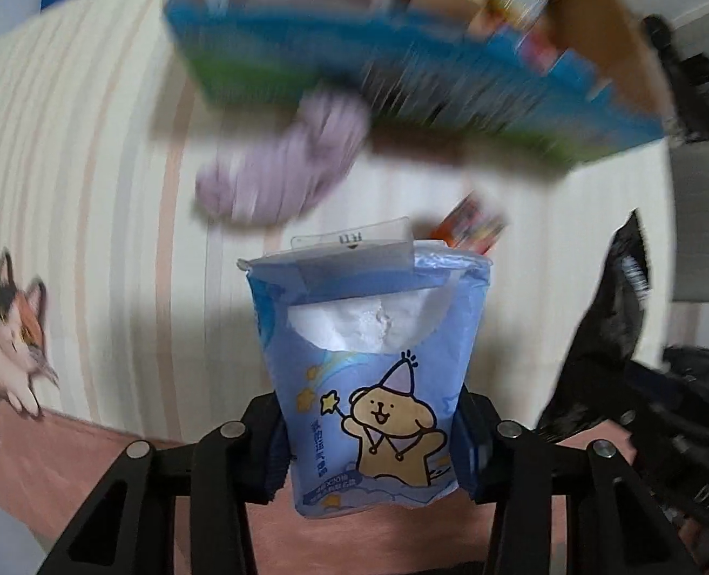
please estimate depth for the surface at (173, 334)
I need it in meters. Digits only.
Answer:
0.209
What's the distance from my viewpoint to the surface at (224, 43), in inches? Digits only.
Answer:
4.9
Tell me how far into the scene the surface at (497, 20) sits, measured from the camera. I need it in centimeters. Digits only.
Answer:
21.5
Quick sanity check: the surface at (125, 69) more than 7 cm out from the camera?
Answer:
yes
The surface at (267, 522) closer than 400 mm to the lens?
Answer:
yes
